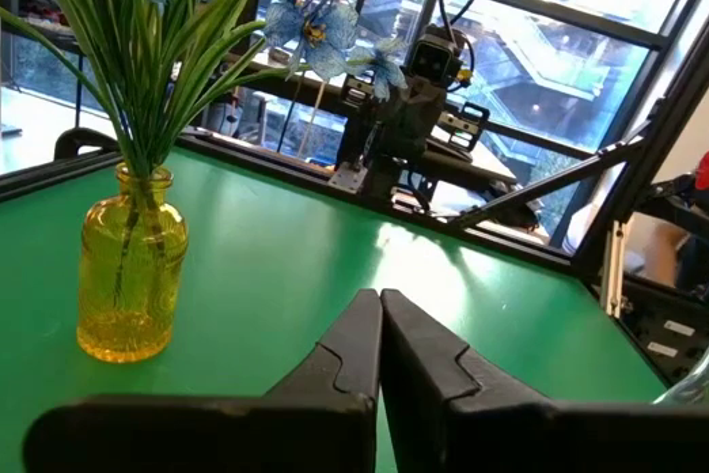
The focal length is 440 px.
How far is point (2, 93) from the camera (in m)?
1.922
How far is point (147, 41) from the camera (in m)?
0.222
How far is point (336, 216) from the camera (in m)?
0.680
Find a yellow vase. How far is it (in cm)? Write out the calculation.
Position in the image: (133, 230)
Edges: (80, 261), (180, 267)
Apparent size = √((180 − 80)² + (267 − 261)²) = 100 px
Real size ≈ 6.2 cm
Distance from the camera = focal length × real size / apparent size = 440 × 6.2 / 100 = 27.3 cm
